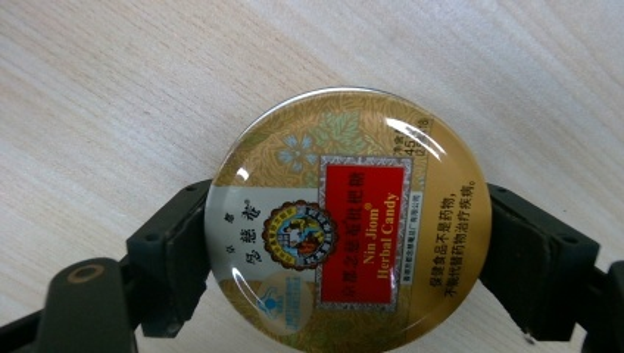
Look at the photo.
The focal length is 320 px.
the spot at (x=380, y=283) further from lens than the spot at (x=225, y=138)
(Y/N)
N

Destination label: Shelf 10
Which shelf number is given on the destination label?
The destination label gives shelf number 10.

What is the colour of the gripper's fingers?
Black

From where this photo was taken, how far away is the spot at (x=270, y=62)? Reply in plain English.
The depth at the spot at (x=270, y=62) is 3.5 inches.

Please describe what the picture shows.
The picture shows a round, gold-coloured tin of Nin Jiom Herbal Candy between two black gripper fingers, above a light wood-grain surface.

How far is the spot at (x=270, y=62) located from the round gold candy tin seen at (x=346, y=221)? Reply in plain English.
The straight-line distance between the spot at (x=270, y=62) and the round gold candy tin seen at (x=346, y=221) is 2.0 inches.

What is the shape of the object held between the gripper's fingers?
The object is round.

Of the spot at (x=114, y=22) and the round gold candy tin seen at (x=346, y=221), which one is farther from the camera? Reply in plain English.
As for the round gold candy tin seen at (x=346, y=221) and the spot at (x=114, y=22), the farther away is the spot at (x=114, y=22).

